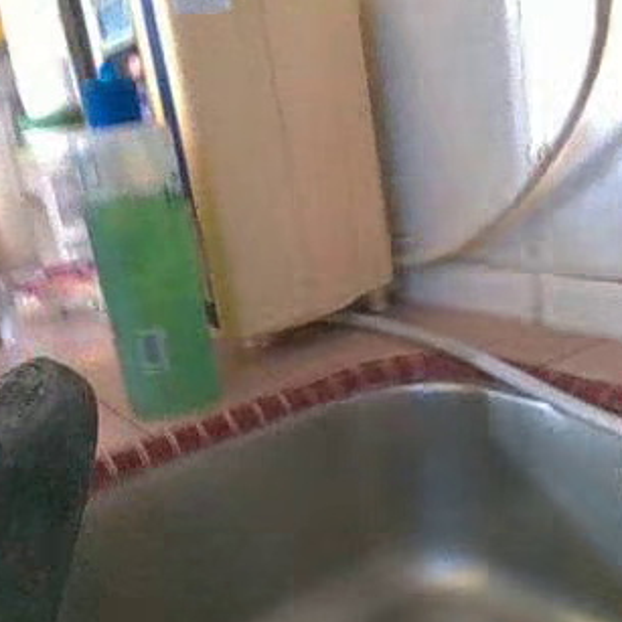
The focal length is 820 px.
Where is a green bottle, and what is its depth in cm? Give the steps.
Position in the image: (138, 213)
Edge pixels: (107, 78), (184, 412)
Size in pixels = sqrt((184 - 107)^2 + (412 - 78)^2) = 343 px
Physical size: about 19.7 cm
Depth = focal length * physical size / size in pixels = 820 * 19.7 / 343 = 47.1 cm
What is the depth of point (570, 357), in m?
0.487
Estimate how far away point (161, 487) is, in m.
0.454
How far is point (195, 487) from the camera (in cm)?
46.6
